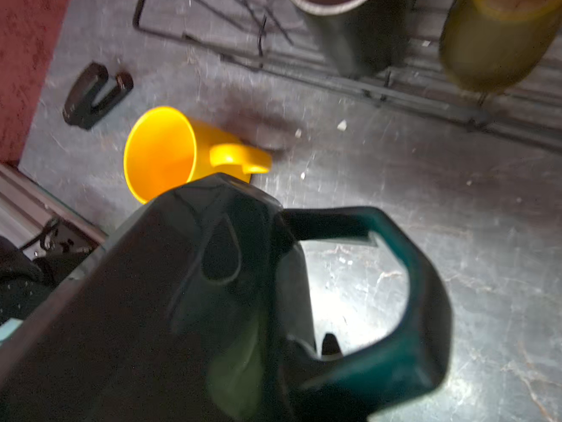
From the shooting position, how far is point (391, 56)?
0.228 m

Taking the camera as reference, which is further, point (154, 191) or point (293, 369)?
point (154, 191)

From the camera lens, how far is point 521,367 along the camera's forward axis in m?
0.221

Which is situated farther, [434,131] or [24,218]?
[24,218]

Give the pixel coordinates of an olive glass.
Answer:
[506, 14]

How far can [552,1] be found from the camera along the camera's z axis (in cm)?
13.3

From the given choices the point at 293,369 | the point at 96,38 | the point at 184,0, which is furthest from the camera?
the point at 96,38

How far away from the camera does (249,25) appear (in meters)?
0.329

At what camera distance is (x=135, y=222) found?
0.081 meters

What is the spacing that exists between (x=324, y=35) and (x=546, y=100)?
0.623 ft

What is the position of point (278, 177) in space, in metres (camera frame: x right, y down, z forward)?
(-0.001, -0.036, 0.313)

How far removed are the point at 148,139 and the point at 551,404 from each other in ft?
1.288

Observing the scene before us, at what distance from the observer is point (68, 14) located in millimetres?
476

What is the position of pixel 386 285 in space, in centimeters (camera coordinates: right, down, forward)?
(10.0, 6.4, 26.5)

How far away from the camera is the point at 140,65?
40.5 centimetres

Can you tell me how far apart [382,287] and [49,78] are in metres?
0.592

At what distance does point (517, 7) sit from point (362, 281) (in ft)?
0.720

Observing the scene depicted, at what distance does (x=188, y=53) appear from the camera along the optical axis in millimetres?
369
